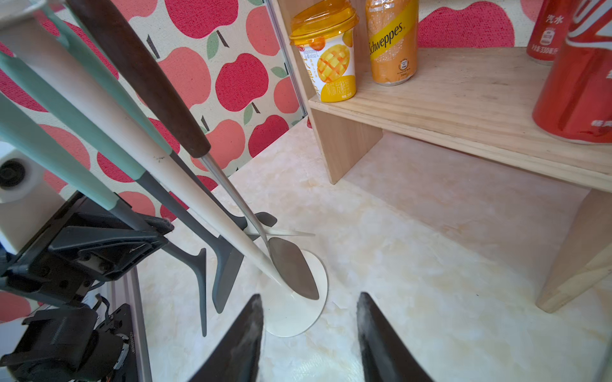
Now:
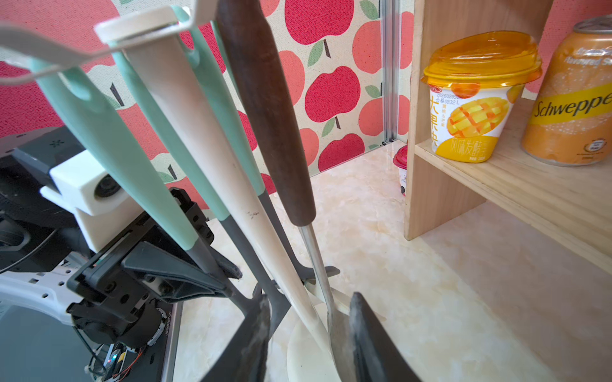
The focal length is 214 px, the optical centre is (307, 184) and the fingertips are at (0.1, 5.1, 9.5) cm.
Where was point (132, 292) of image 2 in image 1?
[71, 279]
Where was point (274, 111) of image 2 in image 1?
[138, 63]
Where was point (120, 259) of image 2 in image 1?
[46, 245]
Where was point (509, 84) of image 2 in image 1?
[341, 32]
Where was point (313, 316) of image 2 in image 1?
[256, 251]
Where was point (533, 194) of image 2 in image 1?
[379, 106]
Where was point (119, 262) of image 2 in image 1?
[46, 248]
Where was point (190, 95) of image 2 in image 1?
[66, 64]
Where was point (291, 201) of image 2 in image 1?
[182, 135]
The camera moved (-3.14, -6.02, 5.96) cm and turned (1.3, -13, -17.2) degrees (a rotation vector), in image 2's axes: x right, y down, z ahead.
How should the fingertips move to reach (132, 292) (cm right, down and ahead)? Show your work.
Match in image 1: (71, 279)
Lens distortion: small
Without the rotation = (71, 279) rotated by (-1.3, 13, 17.2) degrees = (143, 212)
Shift in y = 212 - 292 = -80 px
Pixels from centre = 212 - 184 = 28 px
Depth = (focal length · move down - pixels from centre · move ahead) / shift = (214 · (-6.02) - 28 · 5.96) / (-80) = (-1288.28 - 166.88) / (-80) = -1455.16 / (-80) = 18.2 cm
Right of the camera ≈ -14.9 cm
Down from the camera ≈ 8.6 cm
From the fingertips = (right, down, depth) - fingertips = (-14.9, 8.6, 18.2) - (0.1, 5.1, 9.5) = (-15.0, 3.5, 8.7) cm
Between the fingers? no
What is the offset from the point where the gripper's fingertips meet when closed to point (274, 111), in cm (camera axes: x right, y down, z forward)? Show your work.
Match in image 1: (138, 63)
Lens distortion: small, but non-square pixels can throw off triangulation
Depth ≈ 9.1 cm
Right of the camera ≈ -1.4 cm
Down from the camera ≈ -2.9 cm
From the fingertips = (right, down, depth) - fingertips = (-1.4, -2.9, 9.1) - (0.1, 5.1, 9.5) = (-1.5, -8.0, -0.4) cm
Between the fingers? no
